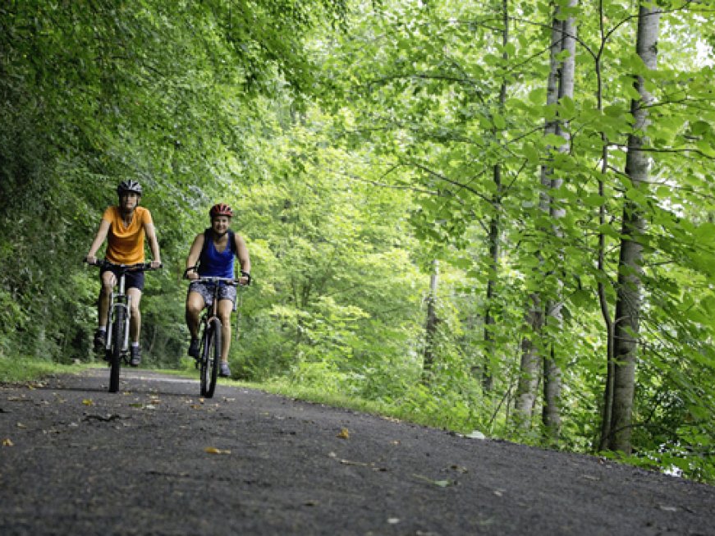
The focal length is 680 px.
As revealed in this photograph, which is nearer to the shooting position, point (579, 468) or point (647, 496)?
point (647, 496)

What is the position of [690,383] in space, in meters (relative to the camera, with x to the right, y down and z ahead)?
(3.15, 1.10, 6.45)

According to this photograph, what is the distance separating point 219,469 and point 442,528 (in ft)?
4.31

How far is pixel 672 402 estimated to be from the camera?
7.75 m

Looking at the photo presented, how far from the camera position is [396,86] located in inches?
469

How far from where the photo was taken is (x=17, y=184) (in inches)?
400

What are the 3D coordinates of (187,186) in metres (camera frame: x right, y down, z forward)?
(-3.49, -1.67, 13.86)

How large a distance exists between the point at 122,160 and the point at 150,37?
3599 millimetres

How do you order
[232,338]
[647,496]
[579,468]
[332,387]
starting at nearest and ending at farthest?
1. [647,496]
2. [579,468]
3. [332,387]
4. [232,338]

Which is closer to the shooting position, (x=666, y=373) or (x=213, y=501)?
(x=213, y=501)

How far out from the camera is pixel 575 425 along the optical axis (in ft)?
30.5

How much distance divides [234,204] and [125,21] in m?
12.8

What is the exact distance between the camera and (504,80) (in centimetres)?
1087

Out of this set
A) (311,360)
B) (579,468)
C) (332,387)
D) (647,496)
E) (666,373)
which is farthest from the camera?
(311,360)

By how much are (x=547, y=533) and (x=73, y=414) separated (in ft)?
13.3

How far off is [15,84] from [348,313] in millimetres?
10844

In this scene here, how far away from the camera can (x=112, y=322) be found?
7.89m

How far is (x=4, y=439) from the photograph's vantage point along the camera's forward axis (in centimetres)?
413

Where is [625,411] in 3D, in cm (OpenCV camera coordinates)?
(296, 159, 753)

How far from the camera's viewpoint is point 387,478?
3843 millimetres

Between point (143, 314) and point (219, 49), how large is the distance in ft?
79.8

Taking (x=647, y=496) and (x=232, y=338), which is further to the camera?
(x=232, y=338)

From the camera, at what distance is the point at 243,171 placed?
1380cm
